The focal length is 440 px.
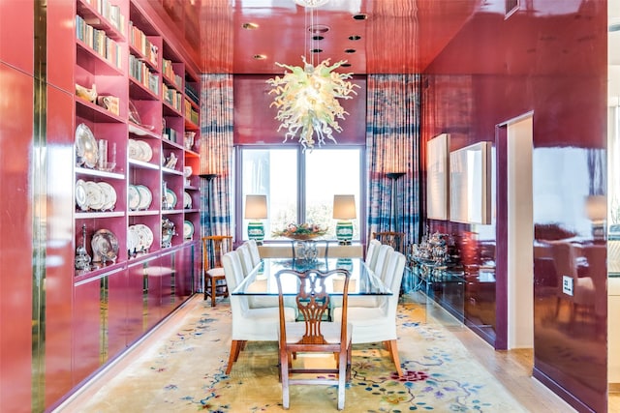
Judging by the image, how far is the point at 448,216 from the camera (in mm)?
5508

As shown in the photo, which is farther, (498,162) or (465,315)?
(465,315)

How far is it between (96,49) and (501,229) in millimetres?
3835

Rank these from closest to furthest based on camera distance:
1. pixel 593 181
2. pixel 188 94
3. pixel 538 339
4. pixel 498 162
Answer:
pixel 593 181 → pixel 538 339 → pixel 498 162 → pixel 188 94

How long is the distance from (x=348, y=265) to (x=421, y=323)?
1.22 metres

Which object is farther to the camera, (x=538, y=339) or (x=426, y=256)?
(x=426, y=256)

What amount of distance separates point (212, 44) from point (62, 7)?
8.98 ft

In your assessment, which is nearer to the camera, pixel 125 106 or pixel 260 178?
pixel 125 106

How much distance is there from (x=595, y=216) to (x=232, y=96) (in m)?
5.41

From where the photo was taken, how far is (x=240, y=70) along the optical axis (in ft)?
21.9

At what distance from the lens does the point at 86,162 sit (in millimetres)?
3410

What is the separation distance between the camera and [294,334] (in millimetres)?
3096

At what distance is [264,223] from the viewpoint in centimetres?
708

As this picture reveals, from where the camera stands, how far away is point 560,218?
3.10m

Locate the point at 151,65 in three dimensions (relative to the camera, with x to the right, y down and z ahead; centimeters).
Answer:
(-168, -150, 467)

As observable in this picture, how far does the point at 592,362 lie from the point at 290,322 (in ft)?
6.84

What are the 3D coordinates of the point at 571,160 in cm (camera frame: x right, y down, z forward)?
(178, -32, 299)

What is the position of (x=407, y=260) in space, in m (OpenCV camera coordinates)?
(1.45, 0.81, 6.52)

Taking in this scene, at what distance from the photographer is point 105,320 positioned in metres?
3.49

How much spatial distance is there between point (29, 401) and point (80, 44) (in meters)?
2.42

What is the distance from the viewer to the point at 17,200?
8.07ft

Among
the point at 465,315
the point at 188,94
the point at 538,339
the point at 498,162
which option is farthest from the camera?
the point at 188,94

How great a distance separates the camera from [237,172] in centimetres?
704
